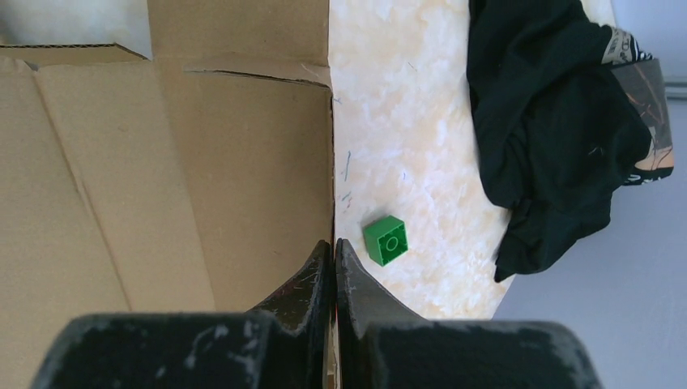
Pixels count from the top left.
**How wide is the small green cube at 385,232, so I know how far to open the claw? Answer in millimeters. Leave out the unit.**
38

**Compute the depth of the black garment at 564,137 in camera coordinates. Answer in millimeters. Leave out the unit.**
389

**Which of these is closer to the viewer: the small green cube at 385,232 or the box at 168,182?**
box

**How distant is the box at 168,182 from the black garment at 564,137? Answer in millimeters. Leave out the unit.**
400

